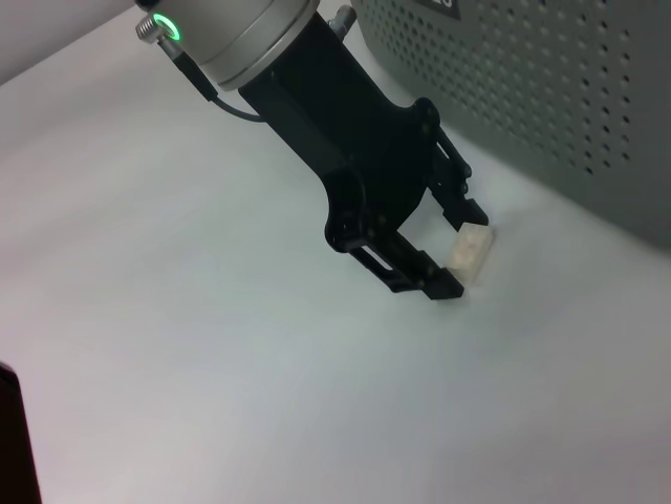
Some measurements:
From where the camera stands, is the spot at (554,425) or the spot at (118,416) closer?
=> The spot at (554,425)
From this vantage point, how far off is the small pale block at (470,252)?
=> 33.8cm
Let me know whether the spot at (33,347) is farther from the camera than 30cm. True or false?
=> True
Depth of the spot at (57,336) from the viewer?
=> 41.6cm
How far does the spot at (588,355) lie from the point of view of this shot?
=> 29.1cm
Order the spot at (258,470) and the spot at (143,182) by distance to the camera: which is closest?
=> The spot at (258,470)
